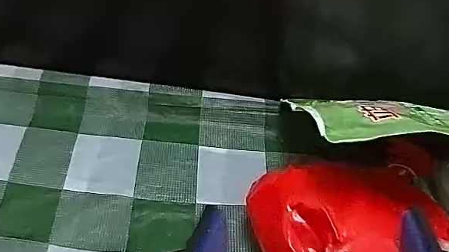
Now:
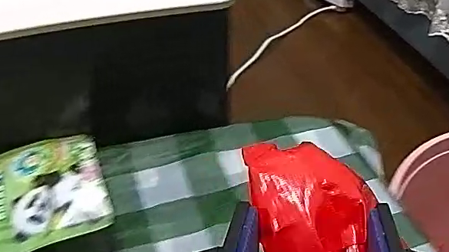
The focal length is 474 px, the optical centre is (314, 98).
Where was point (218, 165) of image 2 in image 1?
out of view
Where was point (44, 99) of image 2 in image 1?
out of view
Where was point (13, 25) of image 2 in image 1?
out of view
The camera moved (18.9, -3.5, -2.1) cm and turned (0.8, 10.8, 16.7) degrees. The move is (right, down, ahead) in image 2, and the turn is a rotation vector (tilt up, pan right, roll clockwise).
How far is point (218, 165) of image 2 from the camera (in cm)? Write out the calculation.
Same point in image 1: out of view, so can't triangulate
Depth by eye ≈ 30.6 cm
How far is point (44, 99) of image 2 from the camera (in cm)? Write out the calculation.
Same point in image 1: out of view, so can't triangulate
Depth by eye ≈ 26.3 cm
